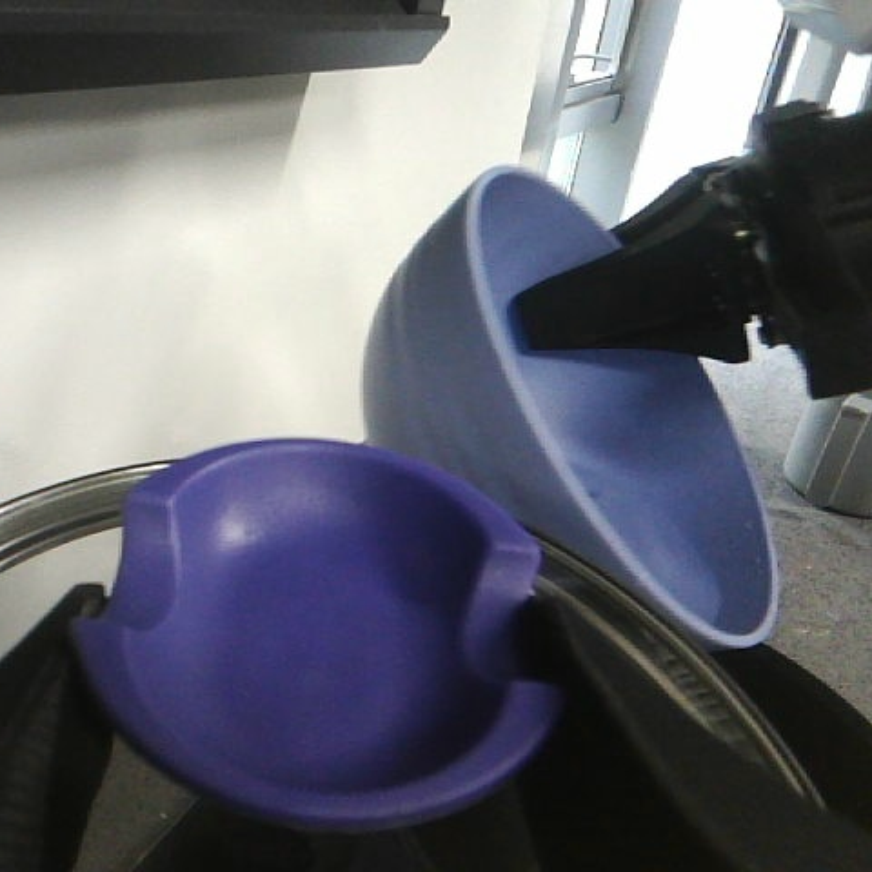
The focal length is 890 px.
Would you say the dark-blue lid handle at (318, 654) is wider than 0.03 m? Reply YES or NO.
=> YES
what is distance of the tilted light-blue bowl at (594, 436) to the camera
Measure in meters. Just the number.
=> 0.311
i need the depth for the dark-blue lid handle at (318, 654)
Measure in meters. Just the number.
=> 0.114
